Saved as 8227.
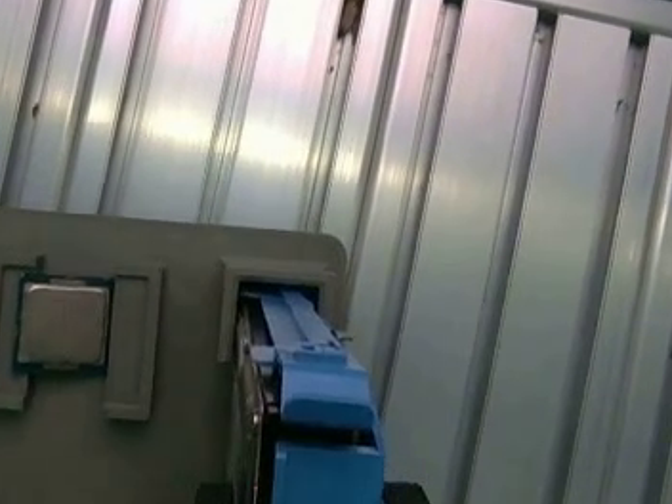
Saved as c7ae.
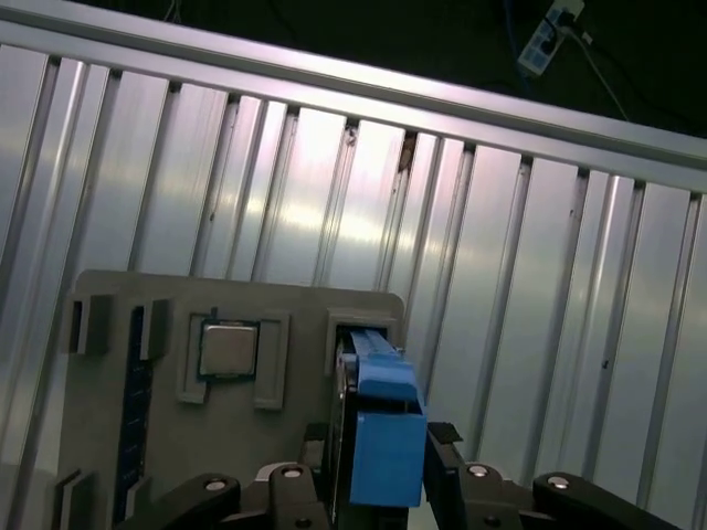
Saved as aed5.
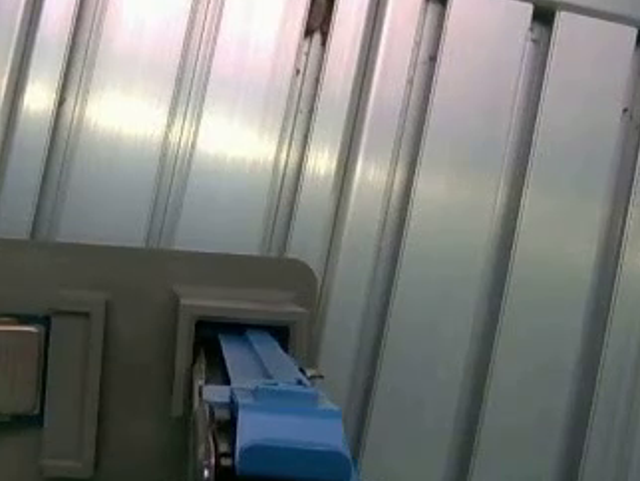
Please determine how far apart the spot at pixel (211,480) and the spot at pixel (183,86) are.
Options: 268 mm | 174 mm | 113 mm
174 mm
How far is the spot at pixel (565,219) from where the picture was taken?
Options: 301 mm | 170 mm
301 mm
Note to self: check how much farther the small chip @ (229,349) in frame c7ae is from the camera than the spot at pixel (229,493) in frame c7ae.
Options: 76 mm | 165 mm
165 mm
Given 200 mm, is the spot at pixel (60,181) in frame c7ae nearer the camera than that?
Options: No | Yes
No
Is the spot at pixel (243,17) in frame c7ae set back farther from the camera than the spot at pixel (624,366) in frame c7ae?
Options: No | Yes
Yes
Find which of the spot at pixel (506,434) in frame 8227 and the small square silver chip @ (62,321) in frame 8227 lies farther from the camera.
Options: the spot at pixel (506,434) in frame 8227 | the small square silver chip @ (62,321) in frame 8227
the spot at pixel (506,434) in frame 8227
